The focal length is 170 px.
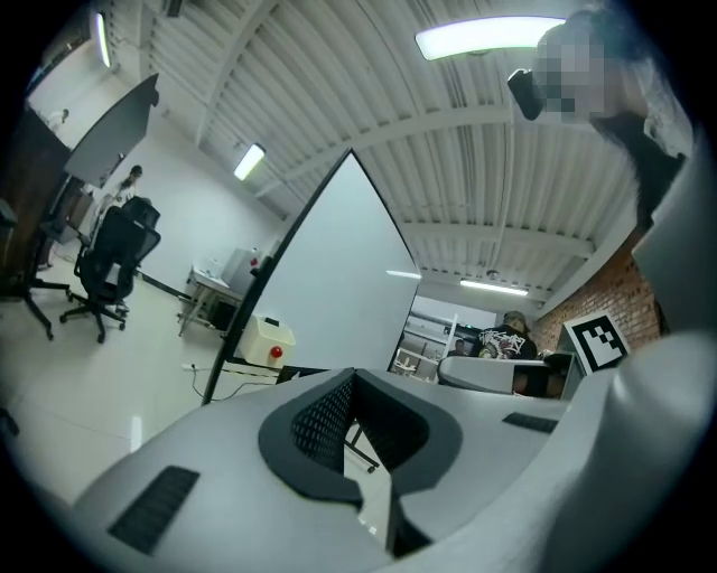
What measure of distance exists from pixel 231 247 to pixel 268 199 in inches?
58.78

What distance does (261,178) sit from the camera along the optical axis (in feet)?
9.83

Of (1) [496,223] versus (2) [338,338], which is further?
(1) [496,223]

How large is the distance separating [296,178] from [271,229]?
164.0cm

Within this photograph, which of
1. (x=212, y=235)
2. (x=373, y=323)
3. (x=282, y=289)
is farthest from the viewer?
(x=212, y=235)

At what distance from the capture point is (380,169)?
6.710 feet

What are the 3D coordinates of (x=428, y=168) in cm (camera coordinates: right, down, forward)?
(85.1, -142.4, 173.2)

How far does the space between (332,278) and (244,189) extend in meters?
4.13

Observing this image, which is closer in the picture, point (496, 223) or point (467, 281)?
point (496, 223)

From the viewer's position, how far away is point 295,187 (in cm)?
304.5

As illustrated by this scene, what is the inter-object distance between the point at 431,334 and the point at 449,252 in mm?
2343

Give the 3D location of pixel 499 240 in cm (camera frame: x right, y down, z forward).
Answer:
(206.5, -66.3, 202.2)

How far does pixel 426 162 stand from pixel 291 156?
2102 millimetres

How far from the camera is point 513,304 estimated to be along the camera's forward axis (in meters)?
3.35

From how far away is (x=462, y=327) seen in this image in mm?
4010

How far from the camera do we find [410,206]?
8.232 ft

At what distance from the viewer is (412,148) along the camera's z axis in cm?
156.6

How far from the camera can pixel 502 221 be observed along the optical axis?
67.86 inches

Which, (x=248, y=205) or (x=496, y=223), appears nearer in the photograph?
(x=496, y=223)

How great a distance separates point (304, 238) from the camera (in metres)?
0.54

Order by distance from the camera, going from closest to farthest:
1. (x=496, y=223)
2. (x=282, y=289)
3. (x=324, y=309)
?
(x=282, y=289), (x=324, y=309), (x=496, y=223)

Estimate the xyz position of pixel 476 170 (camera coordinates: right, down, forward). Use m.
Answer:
(1.327, -1.289, 1.453)

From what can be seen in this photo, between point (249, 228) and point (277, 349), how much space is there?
4112mm
